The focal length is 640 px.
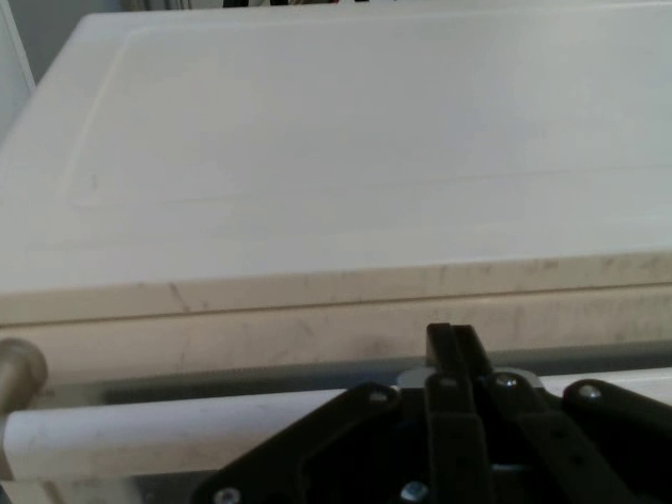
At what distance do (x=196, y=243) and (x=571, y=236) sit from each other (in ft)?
0.482

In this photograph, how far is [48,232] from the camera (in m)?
0.259

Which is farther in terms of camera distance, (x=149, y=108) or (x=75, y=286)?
(x=149, y=108)

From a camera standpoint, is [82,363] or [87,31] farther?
[87,31]

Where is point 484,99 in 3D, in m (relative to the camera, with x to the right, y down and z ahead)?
(0.079, -0.081, 0.343)

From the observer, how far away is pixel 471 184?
0.284 meters

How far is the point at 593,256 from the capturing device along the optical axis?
24.6cm

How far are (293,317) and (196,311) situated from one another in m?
0.036

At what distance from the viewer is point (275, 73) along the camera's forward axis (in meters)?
0.374

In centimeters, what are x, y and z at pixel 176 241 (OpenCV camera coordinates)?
(-6.2, -0.4, 25.4)

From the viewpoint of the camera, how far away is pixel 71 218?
0.267 metres

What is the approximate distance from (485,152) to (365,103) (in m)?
0.075

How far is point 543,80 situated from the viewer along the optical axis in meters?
0.358

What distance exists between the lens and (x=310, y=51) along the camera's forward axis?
1.300 feet

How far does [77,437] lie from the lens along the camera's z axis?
0.660ft

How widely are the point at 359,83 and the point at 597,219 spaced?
0.158 m

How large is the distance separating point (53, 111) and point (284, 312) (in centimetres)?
18.2

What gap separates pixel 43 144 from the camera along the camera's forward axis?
311mm

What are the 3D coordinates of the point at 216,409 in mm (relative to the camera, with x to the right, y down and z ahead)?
(-39, 52, 212)

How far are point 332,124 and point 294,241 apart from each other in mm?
96
